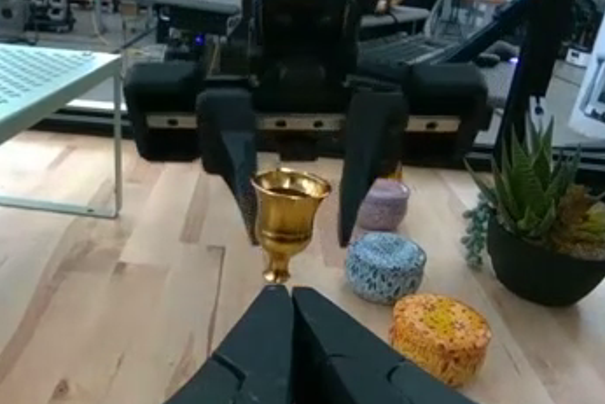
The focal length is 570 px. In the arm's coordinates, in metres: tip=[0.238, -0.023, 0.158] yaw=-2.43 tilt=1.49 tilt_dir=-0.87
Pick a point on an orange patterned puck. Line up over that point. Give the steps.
Orange patterned puck: pixel (438, 329)
Where the gripper would land: below the picture
Offset right in the picture ≈ 0.130 m
Offset up in the picture ≈ 0.206 m
Picture right, in the arm's axes = (cos(yaw), sin(yaw)) = (cos(-2.43), sin(-2.43)) = (-0.757, -0.653)
Picture up, in the arm's axes = (-sin(yaw), cos(yaw)) = (0.653, -0.757)
Move = offset right × picture right + offset up × picture up = 0.130 × (-0.757, -0.653) + 0.206 × (0.653, -0.757) = (0.036, -0.241) m
New position = tip + move = (0.238, -0.023) + (0.036, -0.241) = (0.274, -0.264) m
Distance to move = √(0.036² + (-0.241)²) = 0.244 m
Lined up before the move (within 0.02 m)? 0.244 ≥ 0.02, so no
